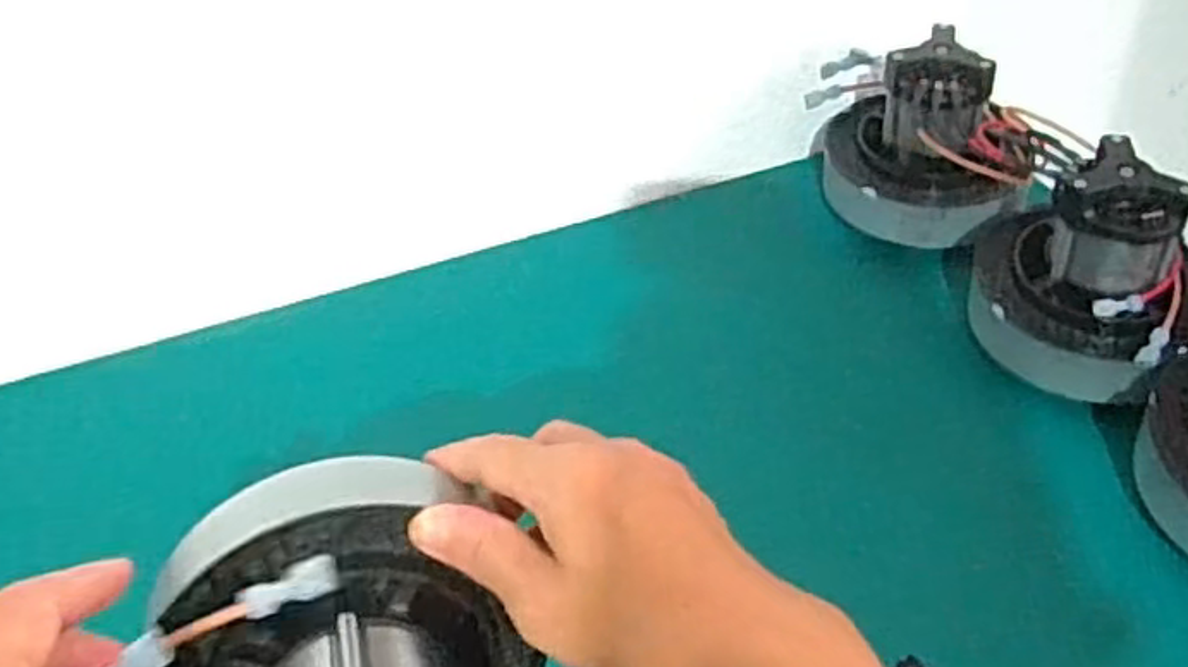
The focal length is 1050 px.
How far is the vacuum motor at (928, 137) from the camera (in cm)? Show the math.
Opposite edges: (892, 50), (941, 251)
Physical size ≈ 12.7 cm
Apparent size = √((941 − 892)² + (251 − 50)²) = 207 px
Depth = focal length × physical size ÷ apparent size = 1050 × 12.7 ÷ 207 = 64.4 cm
